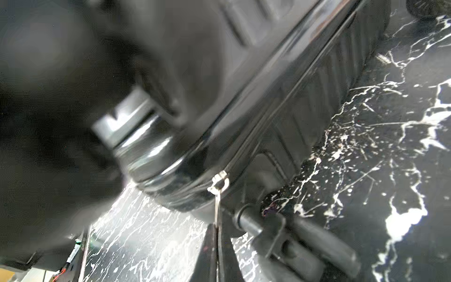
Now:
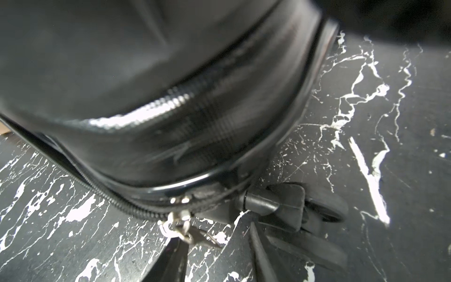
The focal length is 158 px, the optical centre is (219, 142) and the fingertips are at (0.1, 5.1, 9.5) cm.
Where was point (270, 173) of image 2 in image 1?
[327, 180]
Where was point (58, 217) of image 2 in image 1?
[157, 208]
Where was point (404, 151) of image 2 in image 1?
out of view
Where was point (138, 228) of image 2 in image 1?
[202, 222]
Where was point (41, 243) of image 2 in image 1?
[147, 225]
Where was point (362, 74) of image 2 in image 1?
out of view
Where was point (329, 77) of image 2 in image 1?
[419, 64]
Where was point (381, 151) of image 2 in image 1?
out of view
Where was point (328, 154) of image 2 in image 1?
[415, 158]
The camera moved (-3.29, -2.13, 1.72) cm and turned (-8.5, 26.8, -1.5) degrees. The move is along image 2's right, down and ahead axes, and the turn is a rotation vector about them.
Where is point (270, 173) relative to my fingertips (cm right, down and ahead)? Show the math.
In image 1: (327, 180)
Lens distortion: small
With the camera's turn undone = (327, 180) rotated by (8.5, -26.8, 1.5) degrees = (238, 153)
Shift in x = 238 - 270 = -32 px
Pixels from centre = 238 - 219 = 19 px
Depth = (focal length * move right - pixels from centre * move ahead) / shift = (158 * (-3.29) - 19 * 1.72) / (-32) = (-519.82 - 32.68) / (-32) = -552.5 / (-32) = 17.3 cm
Right of the camera ~ 5.6 cm
Down from the camera ~ 3.2 cm
Offset = (right, down, depth) - fingertips = (5.6, 3.2, 17.3) - (0.1, 5.1, 9.5) = (5.5, -1.9, 7.8) cm
Between the fingers? no
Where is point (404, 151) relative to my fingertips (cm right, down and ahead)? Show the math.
In image 1: out of view, so can't triangulate
Estimated depth ~ 15.4 cm
Right of the camera = (x - centre x) * depth / focal length = (404 - 219) * 15.4 / 158 = 18.0 cm
Down from the camera = (y - centre y) * depth / focal length = (151 - 142) * 15.4 / 158 = 0.9 cm
Offset = (right, down, depth) - fingertips = (18.0, 0.9, 15.4) - (0.1, 5.1, 9.5) = (17.9, -4.2, 5.9) cm
Between the fingers? no
